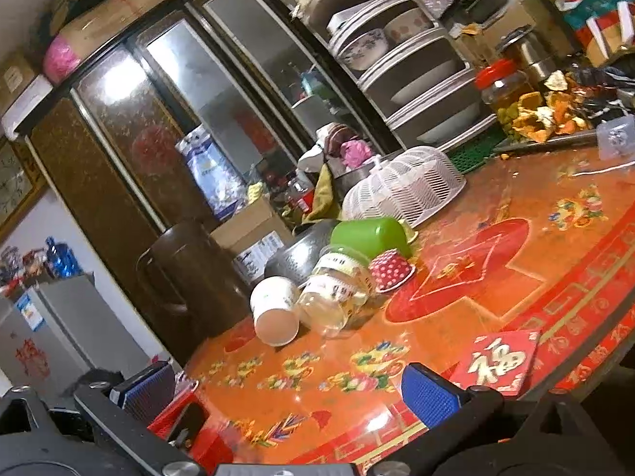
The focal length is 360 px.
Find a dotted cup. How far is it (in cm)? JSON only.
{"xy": [391, 271], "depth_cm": 37.5}
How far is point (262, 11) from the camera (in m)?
1.237
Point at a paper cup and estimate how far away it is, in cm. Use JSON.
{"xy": [275, 312], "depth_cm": 43.2}
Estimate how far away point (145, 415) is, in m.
0.103
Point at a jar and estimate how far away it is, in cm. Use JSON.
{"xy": [335, 290], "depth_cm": 35.0}
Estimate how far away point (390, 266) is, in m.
0.375
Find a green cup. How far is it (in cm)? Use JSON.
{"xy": [370, 237], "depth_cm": 43.1}
